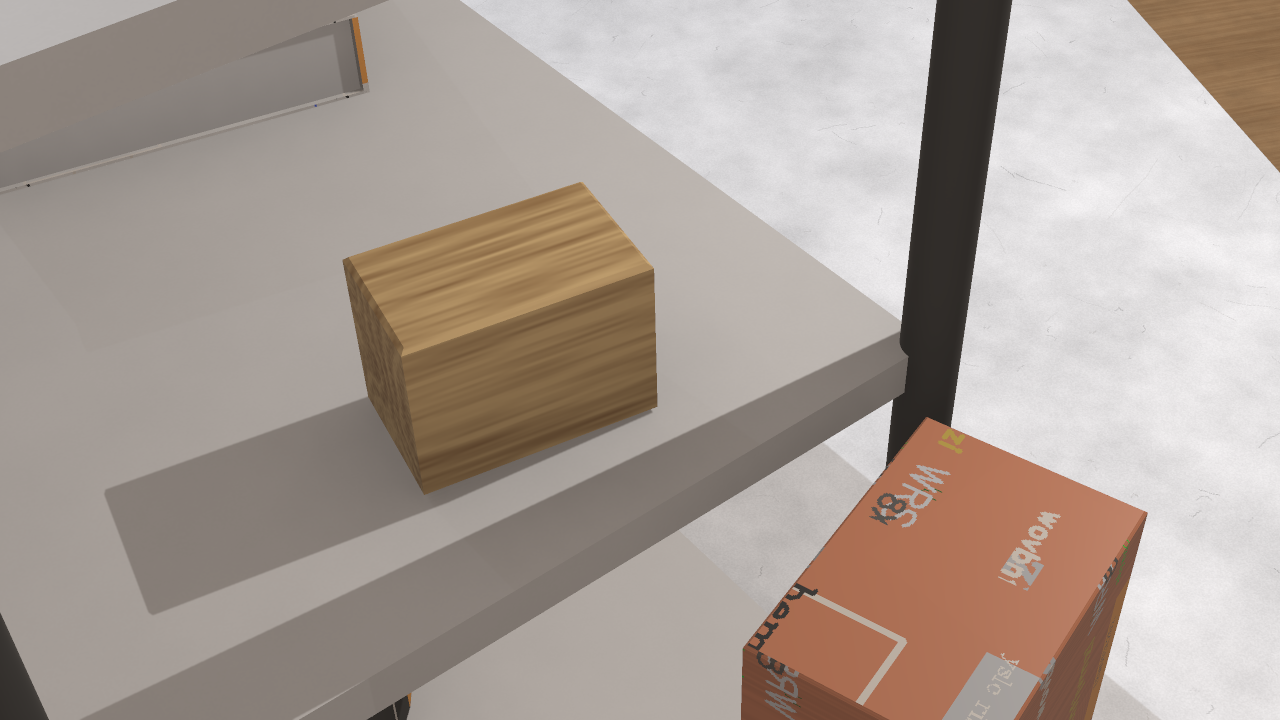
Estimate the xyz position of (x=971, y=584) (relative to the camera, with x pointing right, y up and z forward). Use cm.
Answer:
(8.2, -5.5, 41.1)

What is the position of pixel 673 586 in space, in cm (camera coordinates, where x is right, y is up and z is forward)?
(1.3, -8.5, 62.7)

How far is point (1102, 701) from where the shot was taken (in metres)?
0.601

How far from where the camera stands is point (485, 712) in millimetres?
588

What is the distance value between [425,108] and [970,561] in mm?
243

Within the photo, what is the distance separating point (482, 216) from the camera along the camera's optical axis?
42.4cm

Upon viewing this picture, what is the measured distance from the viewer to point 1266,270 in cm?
77.4

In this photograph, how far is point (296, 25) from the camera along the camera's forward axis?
0.273 metres

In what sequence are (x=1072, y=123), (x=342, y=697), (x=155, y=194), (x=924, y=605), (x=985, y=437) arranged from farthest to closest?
(x=1072, y=123) > (x=985, y=437) > (x=155, y=194) > (x=924, y=605) > (x=342, y=697)

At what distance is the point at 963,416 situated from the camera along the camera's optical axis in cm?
70.9

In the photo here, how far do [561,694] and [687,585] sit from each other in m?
0.067

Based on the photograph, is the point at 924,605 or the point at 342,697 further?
the point at 924,605

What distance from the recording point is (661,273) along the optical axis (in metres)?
0.484

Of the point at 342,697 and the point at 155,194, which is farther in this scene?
the point at 155,194

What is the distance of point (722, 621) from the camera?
2.016 ft

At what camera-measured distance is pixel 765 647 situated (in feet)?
1.306

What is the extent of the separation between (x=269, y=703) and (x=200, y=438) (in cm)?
9.1

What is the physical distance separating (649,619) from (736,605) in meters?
0.033

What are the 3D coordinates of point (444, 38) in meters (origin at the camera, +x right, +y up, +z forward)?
(-0.068, 0.112, 0.581)

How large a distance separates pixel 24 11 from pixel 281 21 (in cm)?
3.9

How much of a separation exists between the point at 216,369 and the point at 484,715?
0.188 metres

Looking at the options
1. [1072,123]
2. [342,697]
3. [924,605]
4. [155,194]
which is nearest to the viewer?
[342,697]
